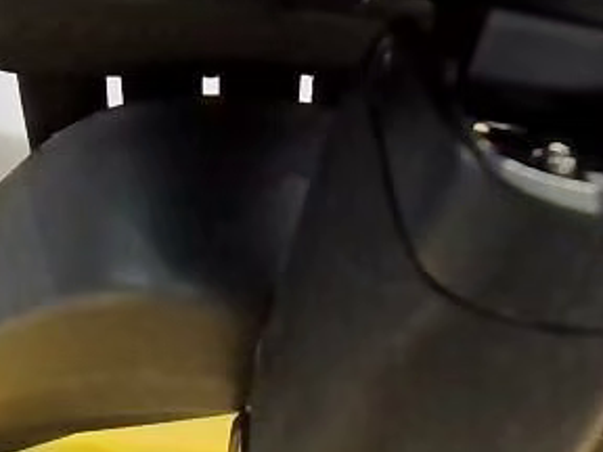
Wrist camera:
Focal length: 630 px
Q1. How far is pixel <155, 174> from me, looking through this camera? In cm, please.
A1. 8.2

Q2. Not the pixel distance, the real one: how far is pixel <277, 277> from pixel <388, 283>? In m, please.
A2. 0.018

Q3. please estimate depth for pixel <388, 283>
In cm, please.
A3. 6.2

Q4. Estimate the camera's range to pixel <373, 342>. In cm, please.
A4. 6.4

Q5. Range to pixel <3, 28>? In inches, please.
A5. 2.6

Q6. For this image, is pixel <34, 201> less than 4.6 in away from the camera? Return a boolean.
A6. true

